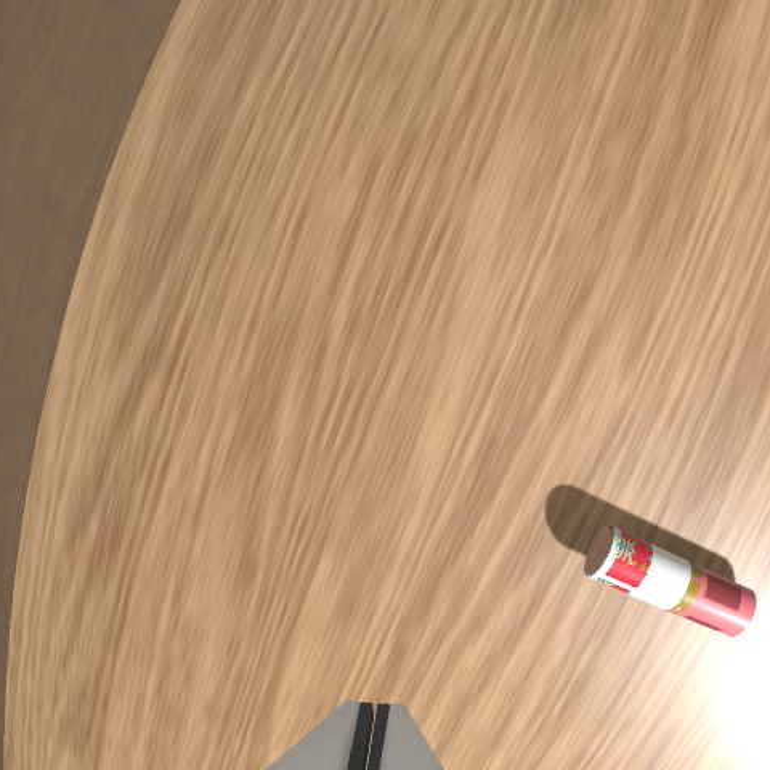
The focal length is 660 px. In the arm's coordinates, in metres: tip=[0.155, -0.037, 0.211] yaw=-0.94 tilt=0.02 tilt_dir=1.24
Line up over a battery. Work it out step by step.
Battery: at (669, 581)
Going straight down, the gripper lands at: (419, 483)
Gap right in the image ≈ 0.094 m
Gap up in the image ≈ -0.029 m
Image right, in the arm's axes = (cos(yaw), sin(yaw)) = (cos(-0.94), sin(-0.94)) = (0.590, -0.808)
Image up, in the arm's axes = (-sin(yaw), cos(yaw)) = (0.808, 0.590)
Move = gap right * image right + gap up * image up = 0.094 * (0.590, -0.808) + (-0.029) * (0.808, 0.590) = (0.032, -0.093) m
Goal = tip + move = (0.155, -0.037) + (0.032, -0.093) = (0.187, -0.130) m
Distance to move = sqrt(0.032^2 + (-0.093)^2) = 0.098 m
Lined up to begin with (within 0.02 m)? 0.098 >= 0.02, so no
